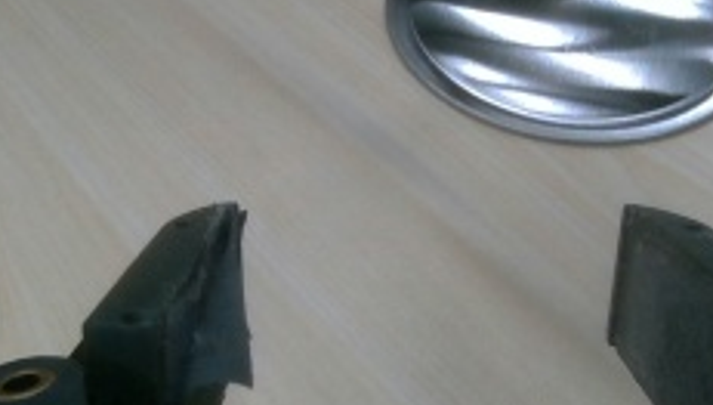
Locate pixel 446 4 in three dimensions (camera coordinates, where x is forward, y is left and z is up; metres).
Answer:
(0.266, -0.036, 0.079)

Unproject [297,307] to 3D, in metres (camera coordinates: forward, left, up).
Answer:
(0.200, 0.017, -0.031)

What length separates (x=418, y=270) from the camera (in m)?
0.204

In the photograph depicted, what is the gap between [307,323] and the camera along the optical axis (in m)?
0.197

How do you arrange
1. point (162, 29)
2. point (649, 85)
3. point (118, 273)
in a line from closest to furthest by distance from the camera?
point (118, 273), point (649, 85), point (162, 29)

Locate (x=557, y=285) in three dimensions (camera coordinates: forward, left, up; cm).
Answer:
(19.9, -6.0, -2.5)

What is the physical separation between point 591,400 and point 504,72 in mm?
121

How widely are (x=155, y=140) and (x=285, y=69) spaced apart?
0.182ft

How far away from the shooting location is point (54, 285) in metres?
0.209

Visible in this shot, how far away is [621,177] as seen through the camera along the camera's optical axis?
0.721 ft

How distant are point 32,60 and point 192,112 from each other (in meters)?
0.077

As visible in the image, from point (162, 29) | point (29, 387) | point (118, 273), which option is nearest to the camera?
point (29, 387)

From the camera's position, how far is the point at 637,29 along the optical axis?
0.253m

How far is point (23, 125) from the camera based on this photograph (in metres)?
0.249

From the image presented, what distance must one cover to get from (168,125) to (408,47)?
0.095 m

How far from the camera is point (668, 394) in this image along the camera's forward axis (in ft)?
0.280

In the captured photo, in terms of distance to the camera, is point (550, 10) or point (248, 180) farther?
point (550, 10)

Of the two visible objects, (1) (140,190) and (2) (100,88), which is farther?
(2) (100,88)

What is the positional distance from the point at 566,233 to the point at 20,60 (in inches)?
8.67

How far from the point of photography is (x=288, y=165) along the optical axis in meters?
0.231

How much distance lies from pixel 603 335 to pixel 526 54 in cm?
11.1

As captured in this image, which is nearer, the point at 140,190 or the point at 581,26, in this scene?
the point at 140,190

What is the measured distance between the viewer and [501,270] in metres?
0.203
